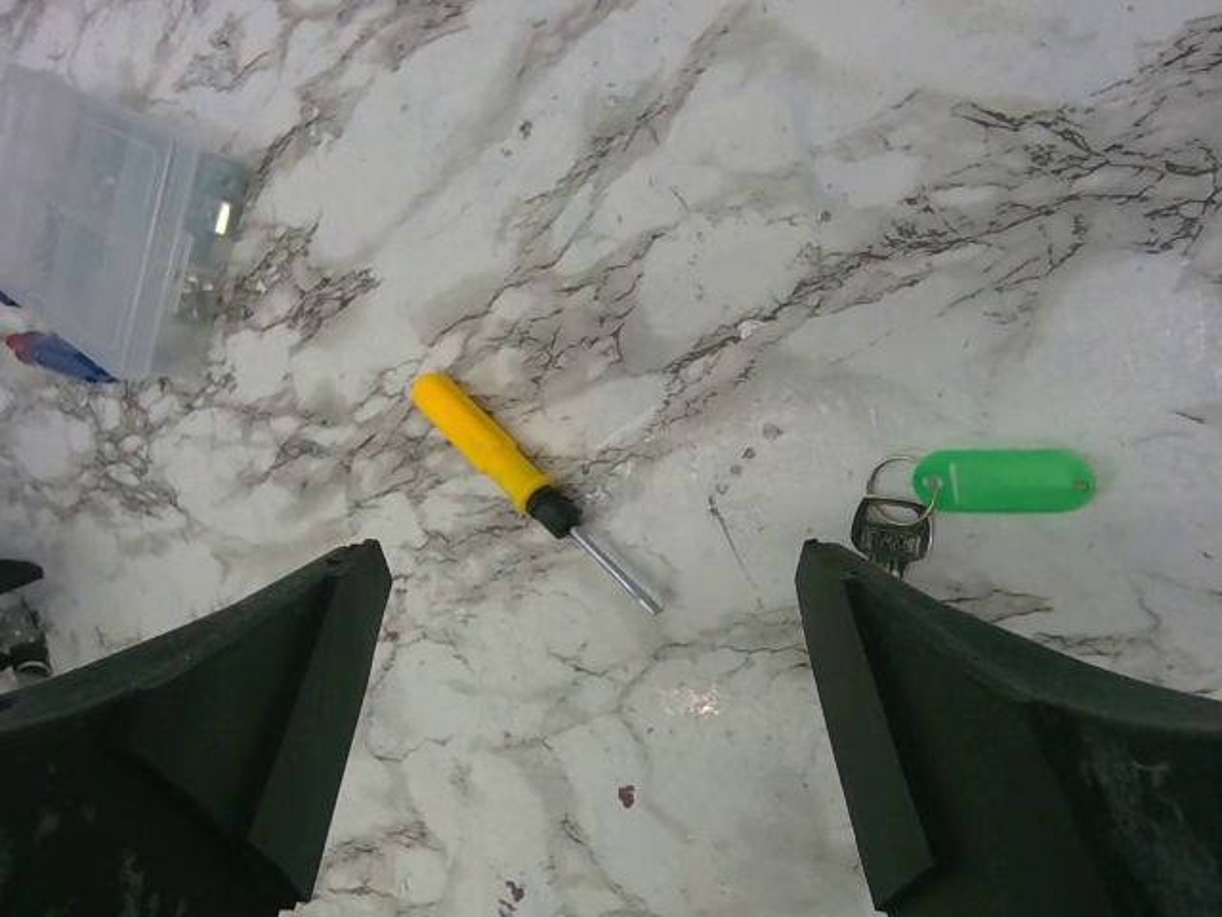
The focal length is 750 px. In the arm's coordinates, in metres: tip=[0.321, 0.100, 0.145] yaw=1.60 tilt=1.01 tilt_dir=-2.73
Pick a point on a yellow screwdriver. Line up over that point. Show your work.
Yellow screwdriver: pixel (461, 419)
Spot straight below the gripper: (793, 527)
Error right in the image ≈ -0.135 m
Error up in the image ≈ 0.044 m
Image right, in the arm's axes = (cos(yaw), sin(yaw)) = (cos(1.60), sin(1.60)) = (-0.029, 1.000)
Image up, in the arm's axes = (-sin(yaw), cos(yaw)) = (-1.000, -0.029)
Move = error right * image right + error up * image up = -0.135 * (-0.029, 1.000) + 0.044 * (-1.000, -0.029) = (-0.040, -0.136) m
Target = tip + move = (0.321, 0.100) + (-0.040, -0.136) = (0.281, -0.036) m
Length of the move = sqrt((-0.040)^2 + (-0.136)^2) = 0.142 m
Lined up before moving (within 0.02 m)? 0.142 >= 0.02, so no
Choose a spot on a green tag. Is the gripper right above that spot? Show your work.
Green tag: pixel (974, 478)
Spot straight below the gripper: (793, 527)
Error right in the image ≈ 0.059 m
Error up in the image ≈ 0.015 m
Image right, in the arm's axes = (cos(yaw), sin(yaw)) = (cos(1.60), sin(1.60)) = (-0.029, 1.000)
Image up, in the arm's axes = (-sin(yaw), cos(yaw)) = (-1.000, -0.029)
Move = error right * image right + error up * image up = 0.059 * (-0.029, 1.000) + 0.015 * (-1.000, -0.029) = (-0.017, 0.059) m
Target = tip + move = (0.321, 0.100) + (-0.017, 0.059) = (0.304, 0.159) m
Length of the move = sqrt((-0.017)^2 + 0.059^2) = 0.061 m
Lined up (within 0.02 m)? 0.061 >= 0.02, so no
